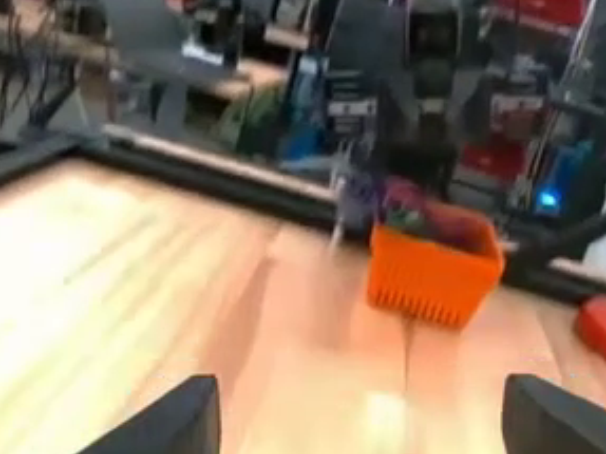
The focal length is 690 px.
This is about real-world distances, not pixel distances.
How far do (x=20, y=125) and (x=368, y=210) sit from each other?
3.109 feet

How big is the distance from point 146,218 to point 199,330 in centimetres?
20.9

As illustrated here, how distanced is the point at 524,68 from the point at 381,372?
0.893ft

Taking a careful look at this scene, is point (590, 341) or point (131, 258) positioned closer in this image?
point (131, 258)

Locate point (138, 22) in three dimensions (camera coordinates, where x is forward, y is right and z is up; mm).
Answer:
(2038, -477, 588)

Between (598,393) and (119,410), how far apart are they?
39.2cm

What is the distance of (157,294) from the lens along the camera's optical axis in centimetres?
51.5

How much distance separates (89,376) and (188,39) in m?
2.254

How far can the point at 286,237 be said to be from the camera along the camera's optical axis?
2.326 feet

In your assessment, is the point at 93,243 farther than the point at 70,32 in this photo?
No

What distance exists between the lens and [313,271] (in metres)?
0.645

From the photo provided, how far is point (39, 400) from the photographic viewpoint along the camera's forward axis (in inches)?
14.31

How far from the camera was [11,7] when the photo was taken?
2081 millimetres

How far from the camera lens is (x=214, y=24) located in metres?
2.515

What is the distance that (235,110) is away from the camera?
2.121 m

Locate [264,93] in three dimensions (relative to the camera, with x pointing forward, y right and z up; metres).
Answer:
(2.288, -0.125, 0.430)

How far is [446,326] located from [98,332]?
302mm

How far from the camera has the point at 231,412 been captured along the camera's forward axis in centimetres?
39.7

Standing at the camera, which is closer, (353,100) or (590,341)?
(353,100)

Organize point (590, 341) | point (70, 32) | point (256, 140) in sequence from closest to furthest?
point (590, 341), point (70, 32), point (256, 140)

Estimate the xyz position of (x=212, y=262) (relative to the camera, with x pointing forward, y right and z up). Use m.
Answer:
(0.600, -0.080, -0.032)

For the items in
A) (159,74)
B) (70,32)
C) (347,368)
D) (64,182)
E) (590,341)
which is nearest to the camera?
(347,368)

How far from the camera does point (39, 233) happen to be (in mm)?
565
